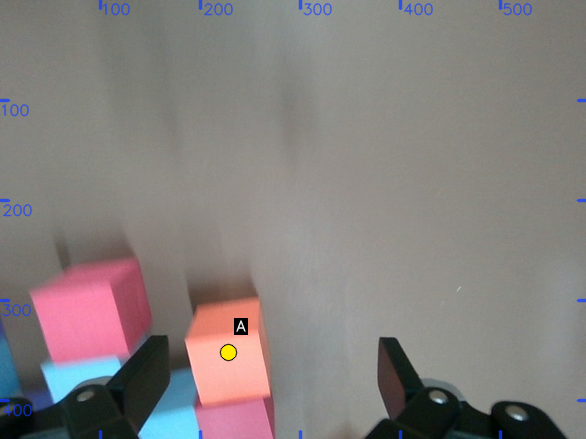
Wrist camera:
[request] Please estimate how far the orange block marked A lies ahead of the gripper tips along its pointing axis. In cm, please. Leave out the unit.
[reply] 10.7
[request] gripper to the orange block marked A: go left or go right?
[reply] left
